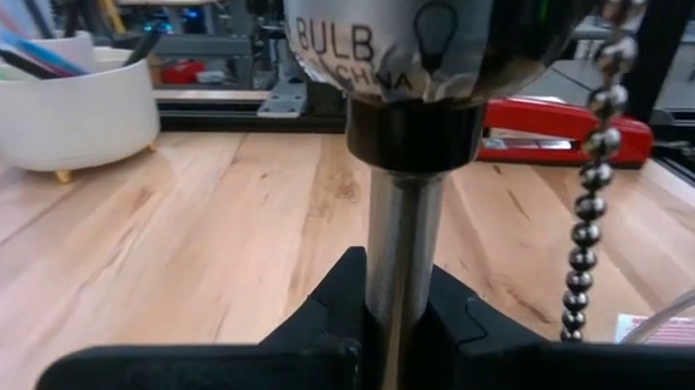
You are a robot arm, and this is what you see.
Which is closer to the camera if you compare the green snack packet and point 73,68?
green snack packet not visible

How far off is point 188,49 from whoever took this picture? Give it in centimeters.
198.5

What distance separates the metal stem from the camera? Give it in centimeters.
6.6

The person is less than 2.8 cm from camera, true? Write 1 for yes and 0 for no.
not found

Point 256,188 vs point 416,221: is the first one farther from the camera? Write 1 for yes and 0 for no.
1

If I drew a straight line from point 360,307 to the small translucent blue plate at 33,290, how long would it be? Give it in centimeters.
no small translucent blue plate in this image

